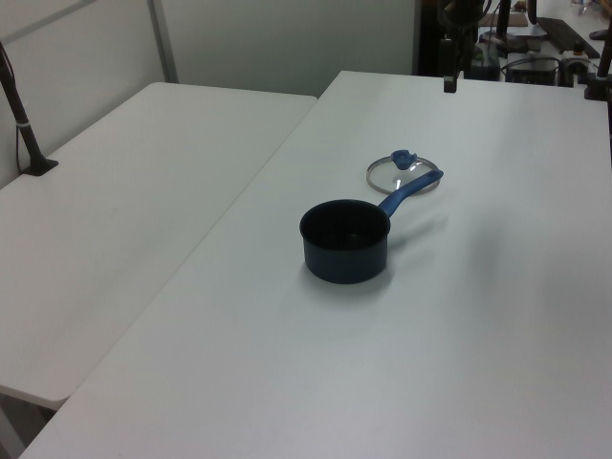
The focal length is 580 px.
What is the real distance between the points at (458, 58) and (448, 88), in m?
0.054
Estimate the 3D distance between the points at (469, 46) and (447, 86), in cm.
9.9
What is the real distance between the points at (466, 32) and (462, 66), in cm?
9.3
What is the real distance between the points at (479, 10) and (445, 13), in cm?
5.7
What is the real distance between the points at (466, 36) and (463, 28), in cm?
1.5
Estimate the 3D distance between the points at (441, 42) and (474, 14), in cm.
7.0
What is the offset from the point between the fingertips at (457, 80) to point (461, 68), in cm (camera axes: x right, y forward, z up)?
1.5, 2.8, 3.1
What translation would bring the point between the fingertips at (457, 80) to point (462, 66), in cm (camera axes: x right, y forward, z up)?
1.6, 2.5, 3.4
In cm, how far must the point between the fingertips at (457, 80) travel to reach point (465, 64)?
4.6
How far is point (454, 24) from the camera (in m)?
0.978
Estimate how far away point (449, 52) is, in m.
0.977
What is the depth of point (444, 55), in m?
0.985
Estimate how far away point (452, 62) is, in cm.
98.4
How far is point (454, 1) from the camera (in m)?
0.972
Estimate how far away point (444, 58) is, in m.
0.987
